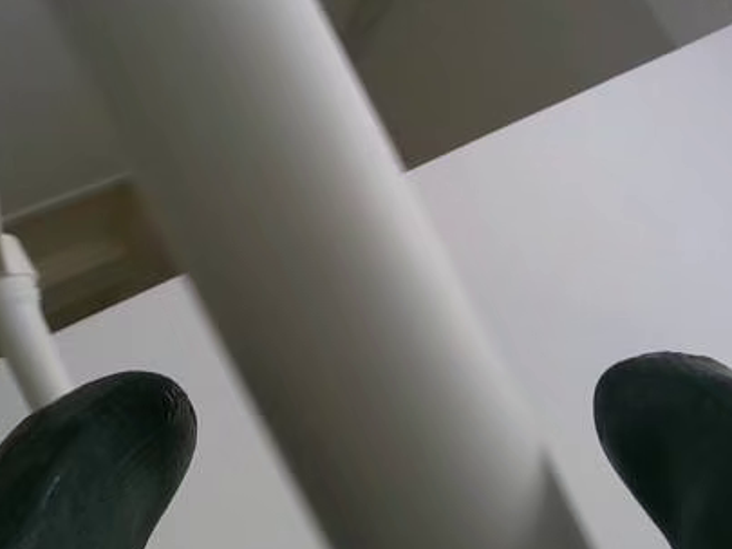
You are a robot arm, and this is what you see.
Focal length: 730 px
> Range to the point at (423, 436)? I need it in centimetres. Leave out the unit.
7.9
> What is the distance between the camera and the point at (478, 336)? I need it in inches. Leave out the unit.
3.5
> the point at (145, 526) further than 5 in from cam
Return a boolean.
false
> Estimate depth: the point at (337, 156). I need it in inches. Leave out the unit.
3.2
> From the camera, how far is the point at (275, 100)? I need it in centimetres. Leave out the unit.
7.8
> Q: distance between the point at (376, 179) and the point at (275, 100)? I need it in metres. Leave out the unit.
0.014
